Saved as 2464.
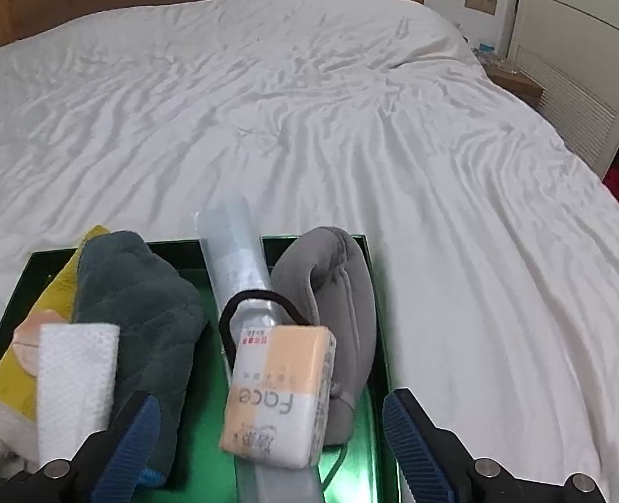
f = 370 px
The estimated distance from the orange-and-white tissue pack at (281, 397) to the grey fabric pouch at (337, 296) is 7 centimetres.
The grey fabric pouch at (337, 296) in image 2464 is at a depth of 21 centimetres.
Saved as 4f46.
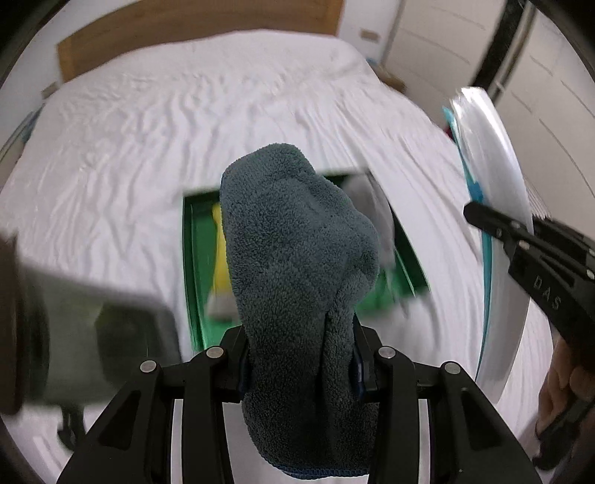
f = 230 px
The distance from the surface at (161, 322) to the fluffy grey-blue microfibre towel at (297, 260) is 19 centimetres.
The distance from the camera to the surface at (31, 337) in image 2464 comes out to 19 centimetres.
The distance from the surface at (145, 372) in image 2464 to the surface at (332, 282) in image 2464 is 12 centimetres.
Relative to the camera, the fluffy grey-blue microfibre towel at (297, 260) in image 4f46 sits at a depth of 8 centimetres.
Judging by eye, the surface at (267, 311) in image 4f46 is 8 centimetres from the camera.
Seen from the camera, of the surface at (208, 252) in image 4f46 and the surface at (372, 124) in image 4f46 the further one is the surface at (372, 124) in image 4f46.
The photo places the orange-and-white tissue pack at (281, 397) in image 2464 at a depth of 16 centimetres.
